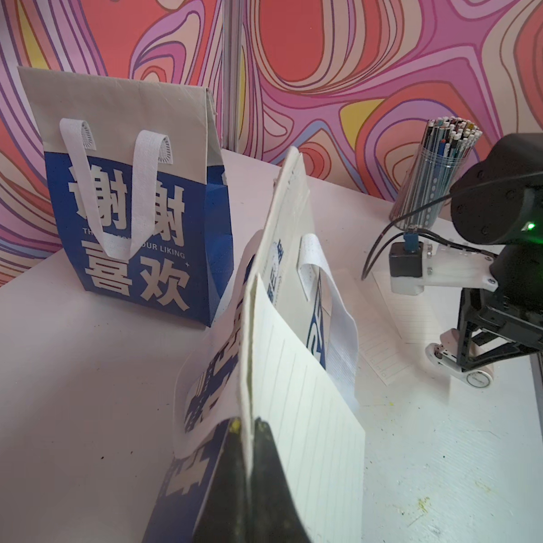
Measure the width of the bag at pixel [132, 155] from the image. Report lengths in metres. Best guess: 0.206 metres.
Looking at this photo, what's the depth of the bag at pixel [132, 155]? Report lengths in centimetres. 30.8 centimetres or so.
